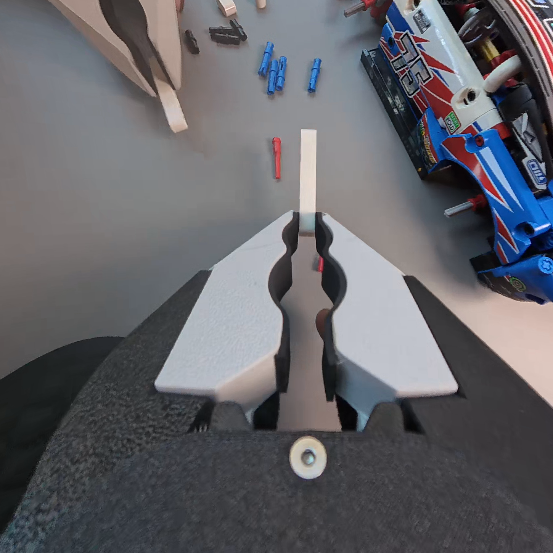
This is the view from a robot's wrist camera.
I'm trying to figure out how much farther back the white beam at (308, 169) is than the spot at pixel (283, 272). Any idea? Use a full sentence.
From the viewpoint, the white beam at (308, 169) is farther than the spot at pixel (283, 272) by approximately 4.2 centimetres.
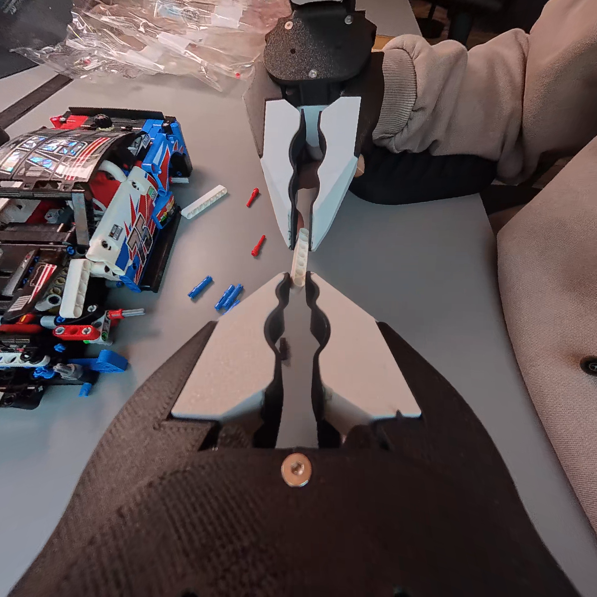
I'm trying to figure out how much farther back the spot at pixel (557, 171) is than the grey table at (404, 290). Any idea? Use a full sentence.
From the viewpoint, the spot at pixel (557, 171) is farther than the grey table at (404, 290) by approximately 9.2 centimetres.
